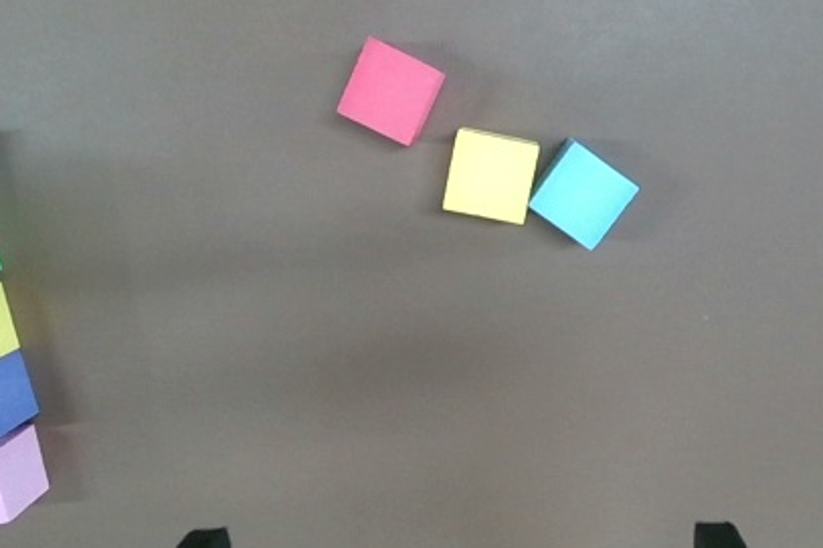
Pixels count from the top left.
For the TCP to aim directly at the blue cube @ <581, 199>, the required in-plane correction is 6.3cm to the right and 5.1cm up.
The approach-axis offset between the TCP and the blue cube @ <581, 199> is 43.1cm.
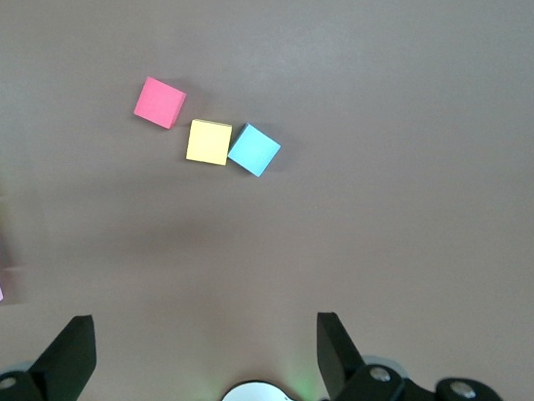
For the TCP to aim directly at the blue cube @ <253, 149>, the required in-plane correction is 4.9cm to the right and 6.2cm up.
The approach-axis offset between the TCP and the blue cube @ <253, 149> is 43.0cm.
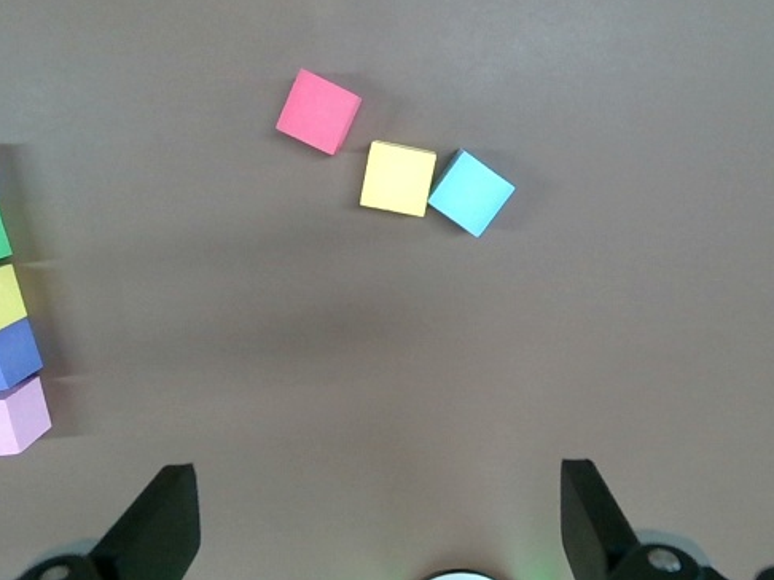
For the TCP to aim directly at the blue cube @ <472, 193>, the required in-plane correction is 6.3cm to the right and 6.2cm up.
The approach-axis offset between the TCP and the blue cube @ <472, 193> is 42.9cm.
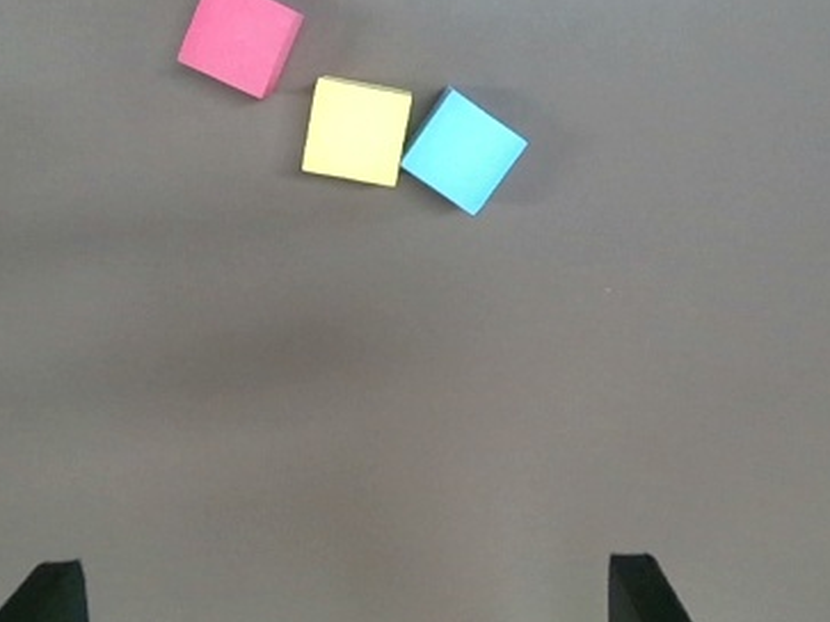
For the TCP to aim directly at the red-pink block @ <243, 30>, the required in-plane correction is 8.9cm to the left and 15.1cm up.
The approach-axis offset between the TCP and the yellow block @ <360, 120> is 41.8cm.
